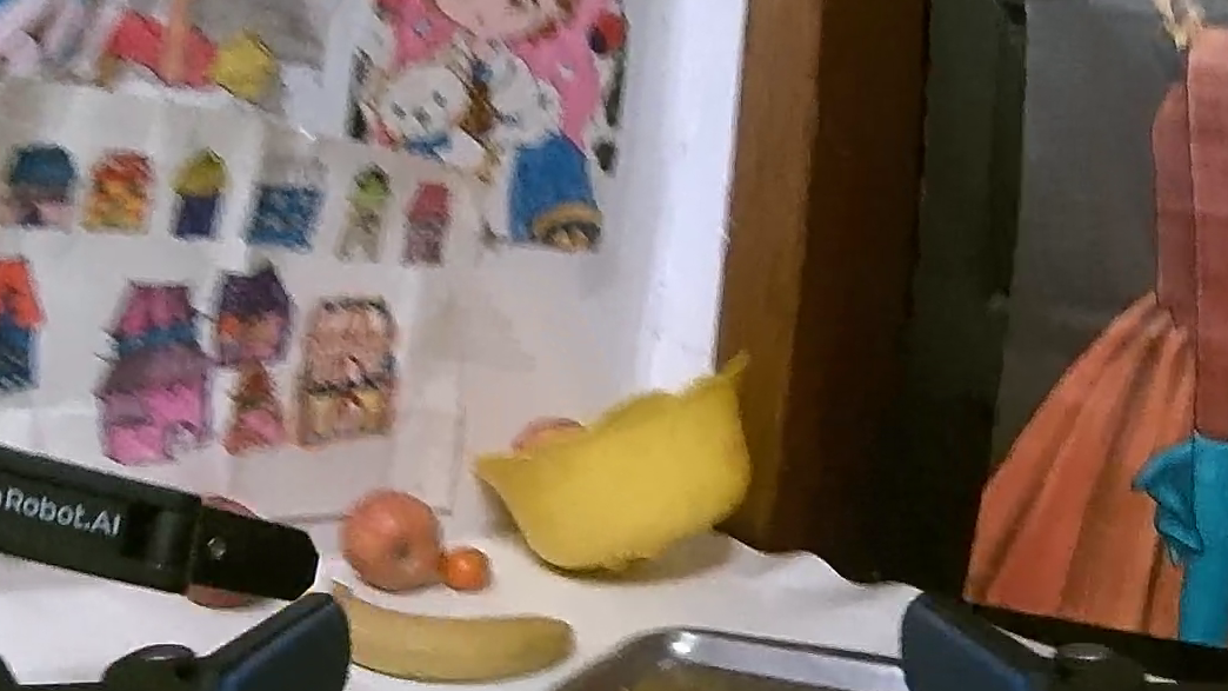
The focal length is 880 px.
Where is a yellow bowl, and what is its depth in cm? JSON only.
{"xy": [599, 500], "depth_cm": 56.8}
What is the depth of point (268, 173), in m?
0.520
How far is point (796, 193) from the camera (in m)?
0.723
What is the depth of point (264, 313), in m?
0.537
